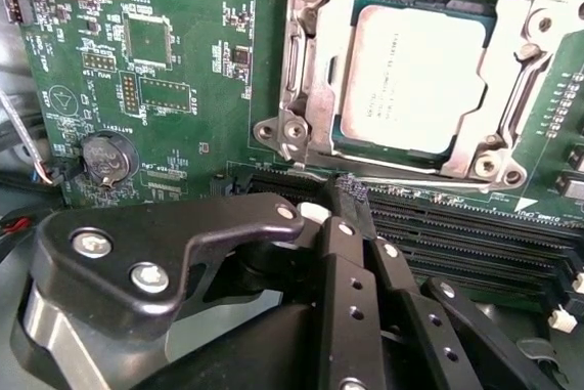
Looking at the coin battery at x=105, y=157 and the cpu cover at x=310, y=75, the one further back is the coin battery.
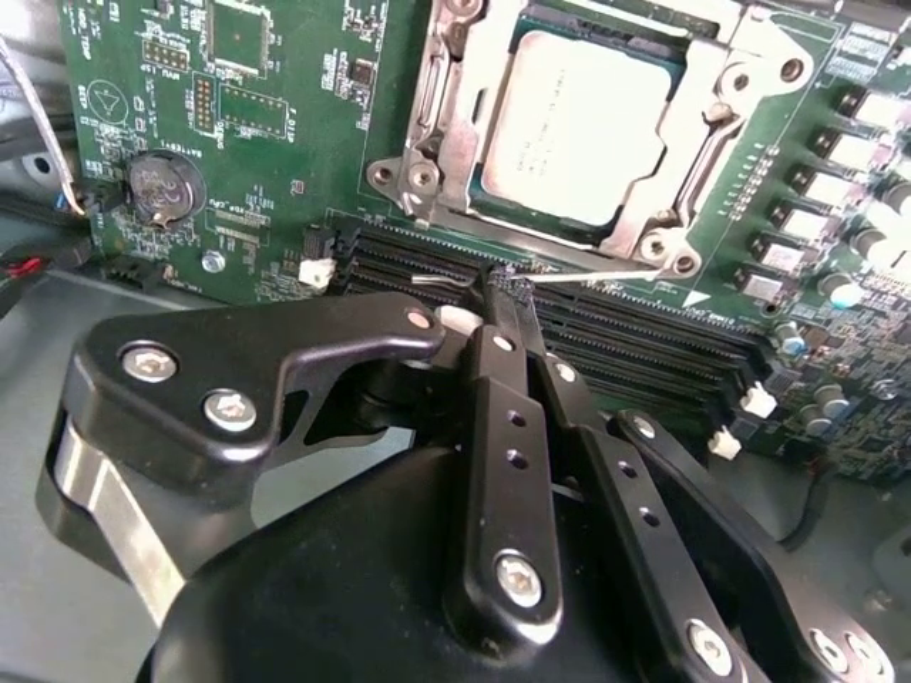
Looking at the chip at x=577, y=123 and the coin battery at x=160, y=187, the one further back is the coin battery.
